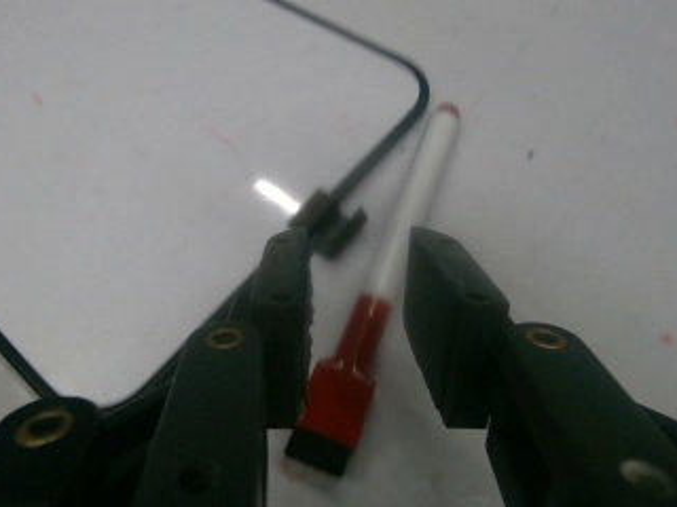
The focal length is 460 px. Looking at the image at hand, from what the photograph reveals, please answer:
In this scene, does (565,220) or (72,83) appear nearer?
(565,220)

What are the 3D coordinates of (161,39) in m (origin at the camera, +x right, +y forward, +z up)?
(-0.071, 0.181, 0.087)

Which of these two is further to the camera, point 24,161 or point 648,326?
point 24,161

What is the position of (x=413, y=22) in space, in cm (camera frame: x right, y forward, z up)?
(3.0, 18.8, 9.5)

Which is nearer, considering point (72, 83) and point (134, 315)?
point (134, 315)

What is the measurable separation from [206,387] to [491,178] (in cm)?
12.2

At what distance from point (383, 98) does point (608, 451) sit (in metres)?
0.137

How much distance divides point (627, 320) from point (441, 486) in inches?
2.72

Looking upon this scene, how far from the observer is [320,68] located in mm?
171

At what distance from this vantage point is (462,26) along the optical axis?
186mm

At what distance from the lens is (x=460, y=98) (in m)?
0.168

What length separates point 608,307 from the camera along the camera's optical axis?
0.131 metres

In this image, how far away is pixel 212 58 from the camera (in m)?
0.175

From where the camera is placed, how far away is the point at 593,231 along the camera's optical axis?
0.466ft

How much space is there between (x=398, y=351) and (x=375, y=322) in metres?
0.010

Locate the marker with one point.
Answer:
[403,235]

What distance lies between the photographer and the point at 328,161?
0.495 feet

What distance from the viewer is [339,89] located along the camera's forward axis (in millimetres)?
166
